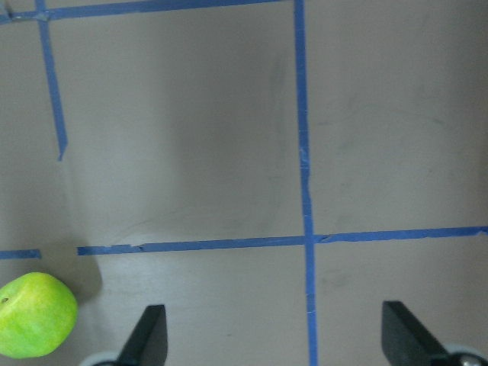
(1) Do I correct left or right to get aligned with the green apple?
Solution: left
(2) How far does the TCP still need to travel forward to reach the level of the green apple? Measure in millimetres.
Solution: 167 millimetres
